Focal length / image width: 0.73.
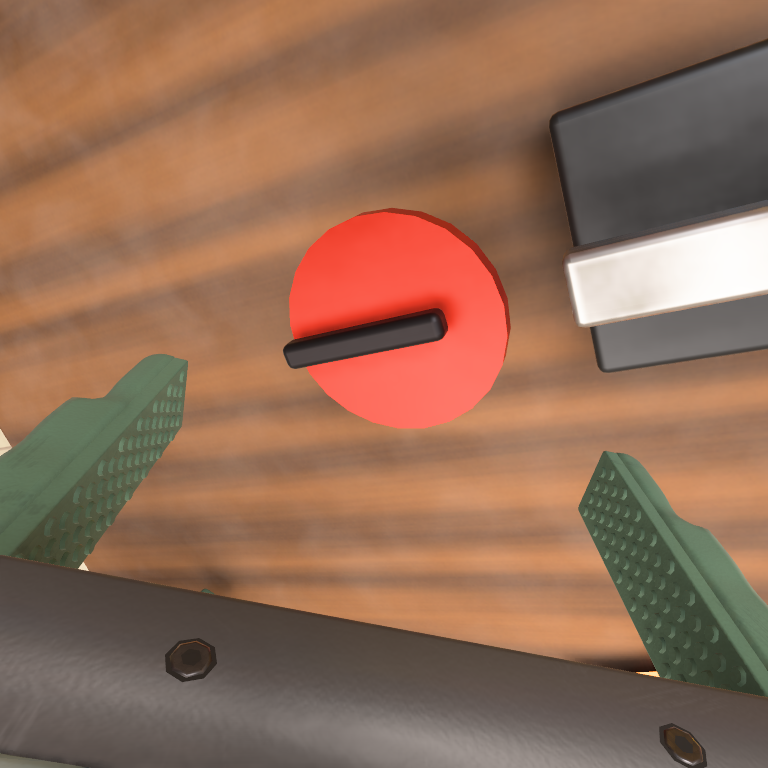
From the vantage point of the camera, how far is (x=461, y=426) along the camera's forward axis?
0.941ft

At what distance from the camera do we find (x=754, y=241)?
5.85 inches

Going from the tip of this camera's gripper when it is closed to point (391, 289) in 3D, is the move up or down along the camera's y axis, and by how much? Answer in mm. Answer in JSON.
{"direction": "up", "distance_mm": 46}

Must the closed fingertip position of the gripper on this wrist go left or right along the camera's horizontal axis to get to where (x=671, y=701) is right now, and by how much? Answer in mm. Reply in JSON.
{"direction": "right", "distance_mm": 29}

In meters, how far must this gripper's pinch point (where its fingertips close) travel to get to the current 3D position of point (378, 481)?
0.17

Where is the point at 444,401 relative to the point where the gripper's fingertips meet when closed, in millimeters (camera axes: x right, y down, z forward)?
(19, -8, 53)

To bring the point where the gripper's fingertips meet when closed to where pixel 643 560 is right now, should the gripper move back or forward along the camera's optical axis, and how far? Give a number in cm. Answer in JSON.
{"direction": "back", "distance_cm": 2.9}

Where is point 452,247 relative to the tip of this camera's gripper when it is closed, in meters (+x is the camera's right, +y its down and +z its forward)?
(0.019, -0.058, 0.027)

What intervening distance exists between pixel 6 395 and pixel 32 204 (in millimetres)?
151

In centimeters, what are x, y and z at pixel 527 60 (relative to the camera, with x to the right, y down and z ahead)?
(5.3, -11.9, 20.9)

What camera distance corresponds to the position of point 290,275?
281 millimetres

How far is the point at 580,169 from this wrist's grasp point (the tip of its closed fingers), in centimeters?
11.9

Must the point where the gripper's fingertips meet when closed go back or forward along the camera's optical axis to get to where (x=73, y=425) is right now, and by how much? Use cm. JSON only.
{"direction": "back", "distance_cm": 4.7}

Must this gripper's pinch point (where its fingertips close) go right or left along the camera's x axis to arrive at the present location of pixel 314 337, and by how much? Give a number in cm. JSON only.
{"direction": "left", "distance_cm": 2.7}

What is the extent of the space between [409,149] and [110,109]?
151mm

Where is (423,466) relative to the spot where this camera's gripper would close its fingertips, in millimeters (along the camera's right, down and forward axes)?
(19, 30, 153)

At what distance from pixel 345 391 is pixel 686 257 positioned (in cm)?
12.1

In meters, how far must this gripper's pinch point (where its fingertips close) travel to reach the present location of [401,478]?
0.17

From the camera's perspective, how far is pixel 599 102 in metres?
0.19

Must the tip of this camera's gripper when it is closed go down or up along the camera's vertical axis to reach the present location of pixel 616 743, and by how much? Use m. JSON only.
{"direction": "down", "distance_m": 0.022}
